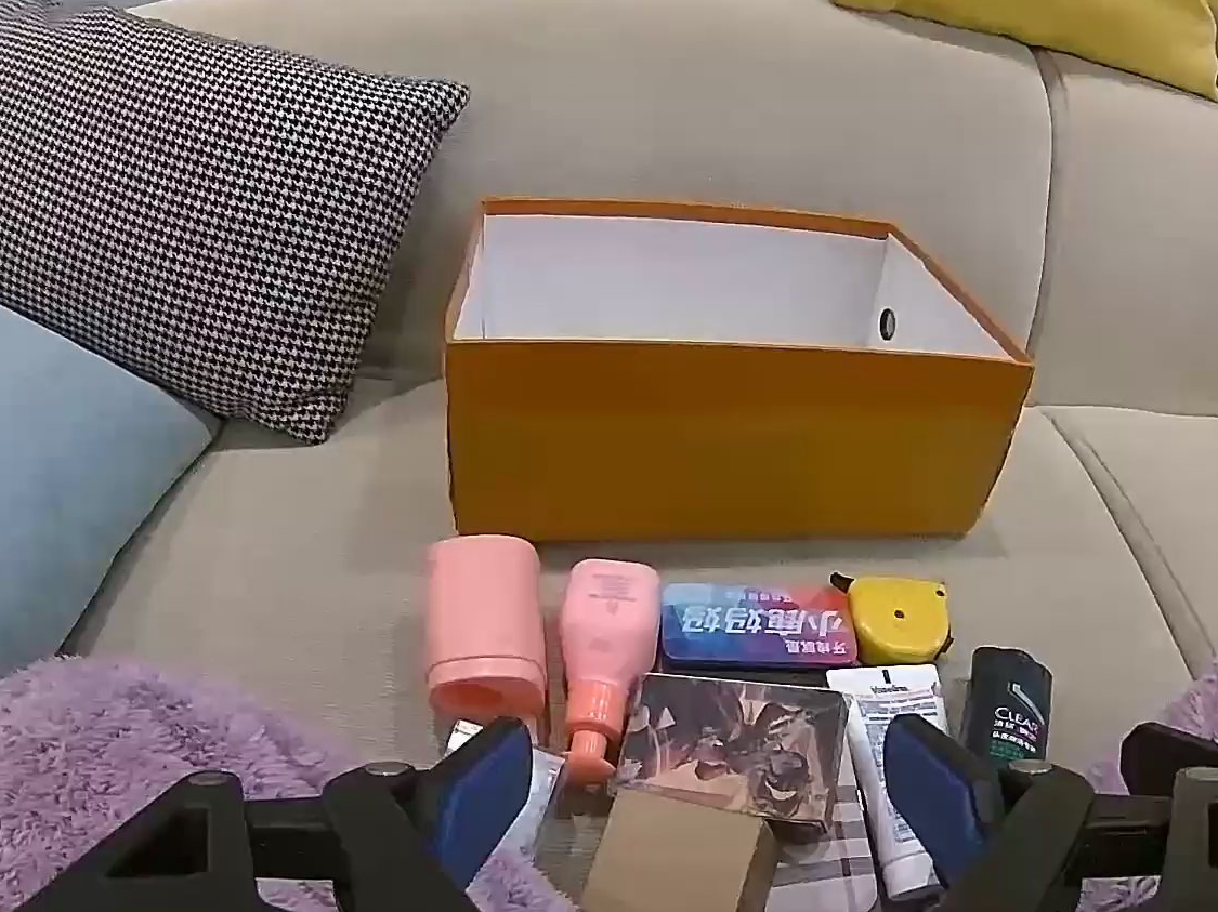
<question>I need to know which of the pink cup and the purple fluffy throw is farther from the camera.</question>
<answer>The pink cup.</answer>
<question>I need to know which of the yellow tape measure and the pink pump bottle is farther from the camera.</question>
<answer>The yellow tape measure.</answer>
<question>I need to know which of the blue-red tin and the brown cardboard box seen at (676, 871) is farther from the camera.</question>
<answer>The blue-red tin.</answer>
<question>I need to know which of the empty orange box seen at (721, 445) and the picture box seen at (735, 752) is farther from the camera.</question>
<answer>The empty orange box.</answer>
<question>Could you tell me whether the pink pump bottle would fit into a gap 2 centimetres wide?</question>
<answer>No.</answer>
